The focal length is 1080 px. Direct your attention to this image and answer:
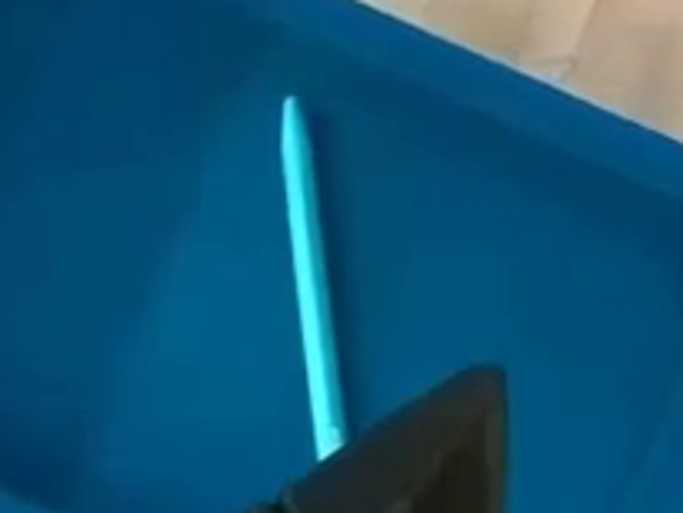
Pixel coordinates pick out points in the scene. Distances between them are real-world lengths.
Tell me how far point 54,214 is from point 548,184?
0.149 metres

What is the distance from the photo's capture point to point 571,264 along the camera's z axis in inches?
12.31

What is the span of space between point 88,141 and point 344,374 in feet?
0.342

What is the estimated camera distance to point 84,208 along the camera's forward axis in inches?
13.96

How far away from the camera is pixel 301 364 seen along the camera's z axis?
13.27 inches

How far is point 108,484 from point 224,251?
8.0 cm

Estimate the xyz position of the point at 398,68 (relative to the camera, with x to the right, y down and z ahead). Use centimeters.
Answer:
(1.7, -5.5, 32.3)

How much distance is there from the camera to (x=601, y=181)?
0.309 m

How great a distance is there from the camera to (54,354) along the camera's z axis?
360mm

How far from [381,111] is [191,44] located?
0.061 m

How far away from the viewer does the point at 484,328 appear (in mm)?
321

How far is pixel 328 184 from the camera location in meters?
0.333

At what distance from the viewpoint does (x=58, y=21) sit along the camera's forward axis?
354 mm

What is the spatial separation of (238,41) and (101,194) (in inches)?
2.44

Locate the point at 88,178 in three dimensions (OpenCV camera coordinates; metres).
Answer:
(-0.072, -0.024, 0.354)

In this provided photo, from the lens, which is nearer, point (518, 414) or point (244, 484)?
point (518, 414)

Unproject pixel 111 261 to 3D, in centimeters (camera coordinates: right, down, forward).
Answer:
(-6.6, 0.1, 35.3)

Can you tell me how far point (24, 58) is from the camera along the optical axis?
0.357 m

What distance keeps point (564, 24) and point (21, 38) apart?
6.42 inches
